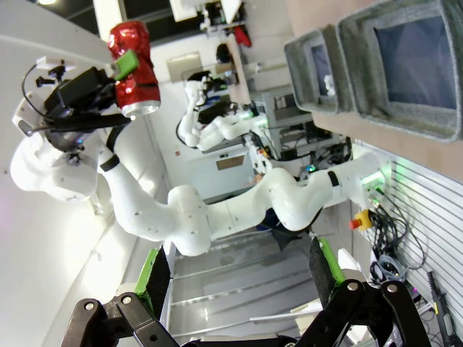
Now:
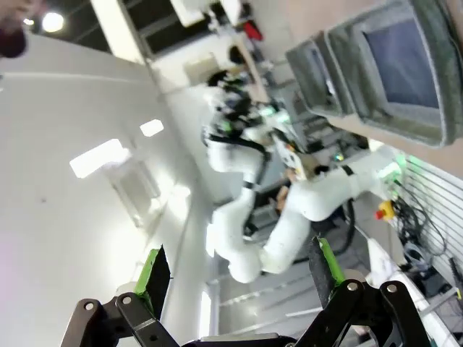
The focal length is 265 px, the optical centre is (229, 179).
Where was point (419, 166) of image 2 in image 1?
[405, 176]
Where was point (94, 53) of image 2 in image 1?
[83, 33]
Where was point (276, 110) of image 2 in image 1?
[255, 115]
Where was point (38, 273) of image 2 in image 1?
out of view
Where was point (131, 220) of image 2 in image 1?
[90, 206]
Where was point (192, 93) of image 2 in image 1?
[170, 88]
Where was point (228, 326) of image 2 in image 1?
[180, 327]
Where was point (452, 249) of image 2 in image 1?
[432, 262]
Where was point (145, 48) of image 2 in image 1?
hidden
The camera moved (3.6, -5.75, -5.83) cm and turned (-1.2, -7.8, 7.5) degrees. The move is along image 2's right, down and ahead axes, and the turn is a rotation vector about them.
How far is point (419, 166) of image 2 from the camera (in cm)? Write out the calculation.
Same point in image 1: (405, 176)
Lens distortion: too large to triangulate
Estimated depth ≈ 66.2 cm
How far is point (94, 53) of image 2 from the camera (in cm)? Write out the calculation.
Same point in image 1: (83, 33)
Lens distortion: too large to triangulate
Estimated depth ≈ 316.4 cm
